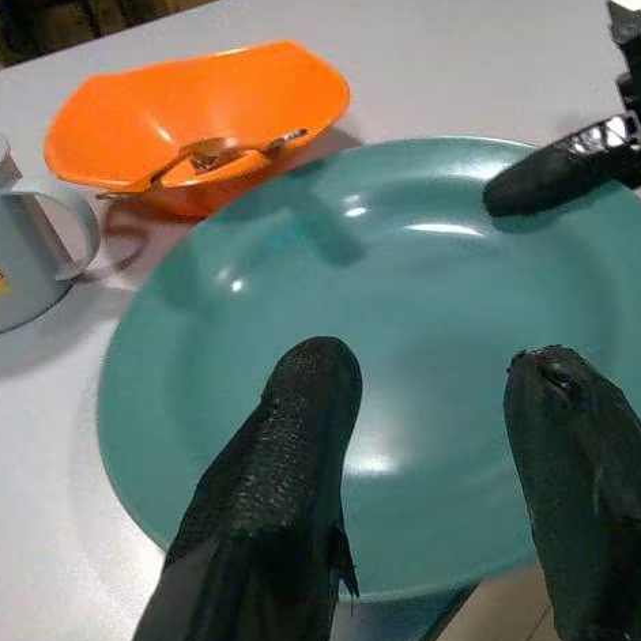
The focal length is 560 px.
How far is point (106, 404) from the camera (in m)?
0.200
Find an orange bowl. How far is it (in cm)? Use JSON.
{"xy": [124, 124], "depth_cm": 36.0}
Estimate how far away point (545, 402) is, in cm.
8.1
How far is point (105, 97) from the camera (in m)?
0.358
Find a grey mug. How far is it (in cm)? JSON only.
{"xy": [11, 268], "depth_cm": 25.9}
